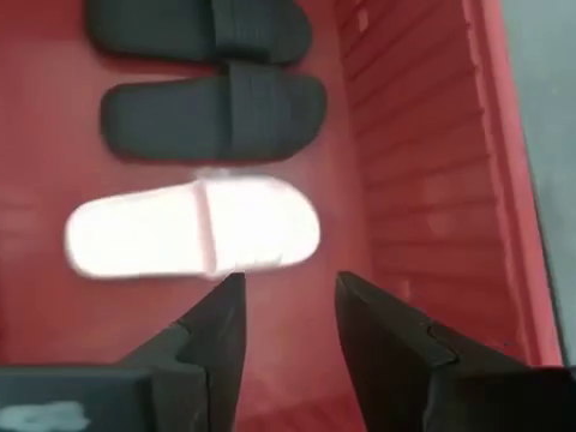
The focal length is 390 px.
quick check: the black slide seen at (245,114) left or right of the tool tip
left
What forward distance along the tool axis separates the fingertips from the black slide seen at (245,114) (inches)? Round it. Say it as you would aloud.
twelve inches
